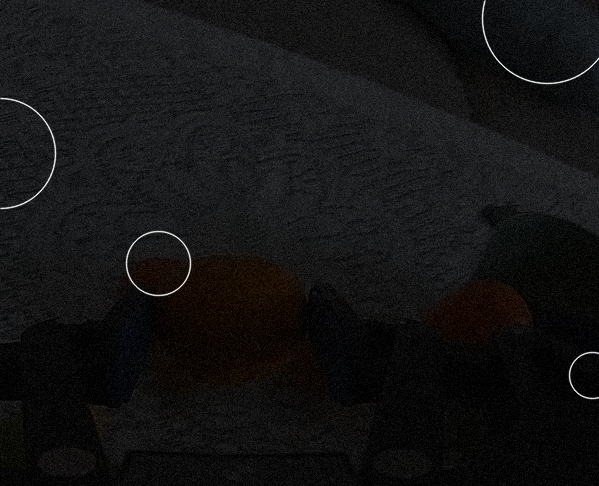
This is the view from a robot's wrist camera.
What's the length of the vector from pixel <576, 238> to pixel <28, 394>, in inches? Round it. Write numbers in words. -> fifteen inches
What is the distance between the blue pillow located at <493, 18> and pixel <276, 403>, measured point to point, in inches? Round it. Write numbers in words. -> twenty-six inches
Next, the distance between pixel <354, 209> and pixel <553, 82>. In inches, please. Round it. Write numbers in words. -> nineteen inches
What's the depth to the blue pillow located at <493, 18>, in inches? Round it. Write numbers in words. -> twenty-nine inches
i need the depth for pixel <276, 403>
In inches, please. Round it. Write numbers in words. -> eleven inches
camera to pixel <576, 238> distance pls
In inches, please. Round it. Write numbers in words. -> fourteen inches
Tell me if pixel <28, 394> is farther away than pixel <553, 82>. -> no
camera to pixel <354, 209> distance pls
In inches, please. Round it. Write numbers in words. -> seventeen inches
